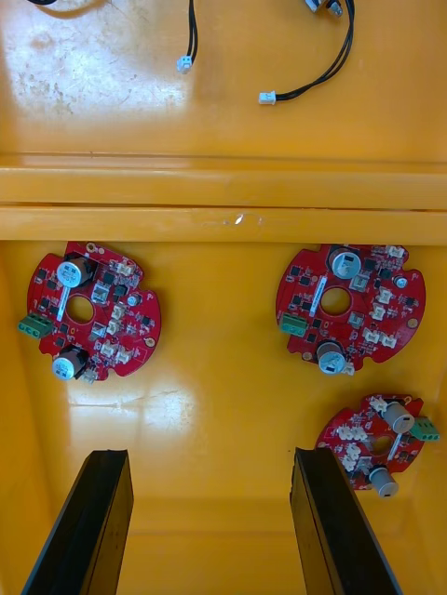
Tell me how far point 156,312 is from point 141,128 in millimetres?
108

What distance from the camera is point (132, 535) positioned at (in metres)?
0.314

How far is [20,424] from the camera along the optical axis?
25.9cm

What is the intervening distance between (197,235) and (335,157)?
10.6cm

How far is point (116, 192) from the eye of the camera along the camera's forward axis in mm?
158

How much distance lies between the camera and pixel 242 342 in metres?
0.252

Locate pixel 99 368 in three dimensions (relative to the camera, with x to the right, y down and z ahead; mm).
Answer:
(-78, 54, 245)

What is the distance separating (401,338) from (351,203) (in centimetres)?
12.0

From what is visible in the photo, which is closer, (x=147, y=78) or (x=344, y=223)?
(x=344, y=223)

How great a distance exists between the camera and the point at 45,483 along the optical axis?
0.294 m

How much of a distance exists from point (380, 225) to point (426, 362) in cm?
14.7

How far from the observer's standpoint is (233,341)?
0.825 feet

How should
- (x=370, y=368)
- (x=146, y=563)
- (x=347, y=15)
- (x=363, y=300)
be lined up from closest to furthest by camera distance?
(x=347, y=15) → (x=363, y=300) → (x=370, y=368) → (x=146, y=563)

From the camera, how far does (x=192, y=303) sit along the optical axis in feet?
0.795

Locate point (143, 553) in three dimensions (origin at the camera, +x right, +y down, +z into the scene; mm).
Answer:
(-59, 222, 302)

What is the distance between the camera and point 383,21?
18.9 cm

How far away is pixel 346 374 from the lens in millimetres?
240

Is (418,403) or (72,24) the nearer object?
(72,24)

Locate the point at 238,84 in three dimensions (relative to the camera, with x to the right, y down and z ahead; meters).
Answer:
(0.013, -0.112, 0.199)

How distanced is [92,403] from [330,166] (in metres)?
0.229

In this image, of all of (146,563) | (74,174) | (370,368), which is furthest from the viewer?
(146,563)

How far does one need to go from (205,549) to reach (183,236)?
0.917ft

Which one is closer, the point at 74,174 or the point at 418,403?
the point at 74,174
